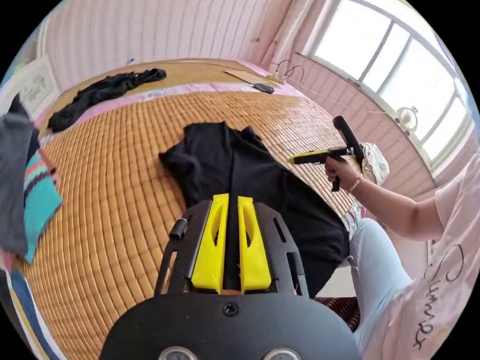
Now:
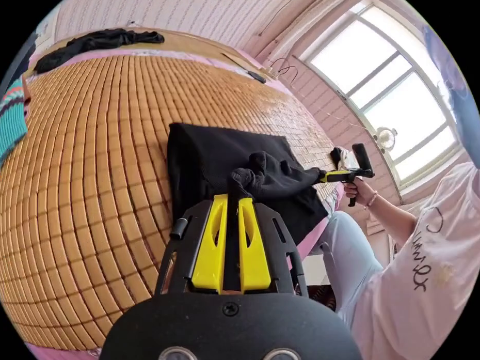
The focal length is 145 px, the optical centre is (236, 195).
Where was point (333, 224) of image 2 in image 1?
[358, 235]
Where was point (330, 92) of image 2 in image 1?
[341, 82]
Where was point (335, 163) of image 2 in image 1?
[358, 163]
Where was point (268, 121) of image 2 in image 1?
[278, 139]
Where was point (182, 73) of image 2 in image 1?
[188, 111]
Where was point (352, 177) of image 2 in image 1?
moved
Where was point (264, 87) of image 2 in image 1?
[272, 97]
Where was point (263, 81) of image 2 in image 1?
[270, 91]
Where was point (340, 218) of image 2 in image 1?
[366, 227]
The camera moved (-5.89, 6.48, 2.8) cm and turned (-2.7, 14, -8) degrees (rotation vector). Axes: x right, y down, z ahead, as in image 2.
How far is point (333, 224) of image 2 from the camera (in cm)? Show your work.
Same point in image 1: (358, 235)
Lens distortion: too large to triangulate
Depth by eye: about 48.7 cm
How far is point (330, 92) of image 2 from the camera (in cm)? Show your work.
Same point in image 1: (341, 82)
Lens distortion: too large to triangulate
Depth by eye: about 123.2 cm
